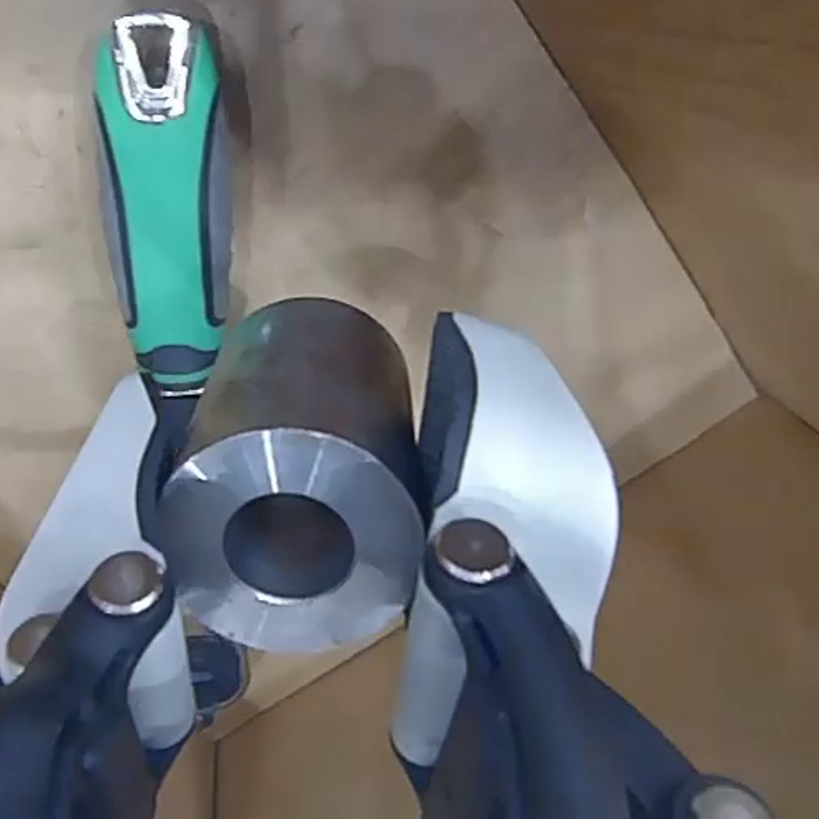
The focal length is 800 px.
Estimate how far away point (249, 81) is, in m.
0.19
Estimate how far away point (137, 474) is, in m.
0.10
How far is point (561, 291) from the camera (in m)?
0.22
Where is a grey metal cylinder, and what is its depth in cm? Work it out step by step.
Pixel: (291, 527)
Edge pixels: (292, 300), (292, 650)
Size in the image = 650 − 300 = 350 px
Actual size ≈ 5.1 cm
Depth = focal length × actual size ÷ size in the image = 800 × 5.1 ÷ 350 = 11.7 cm
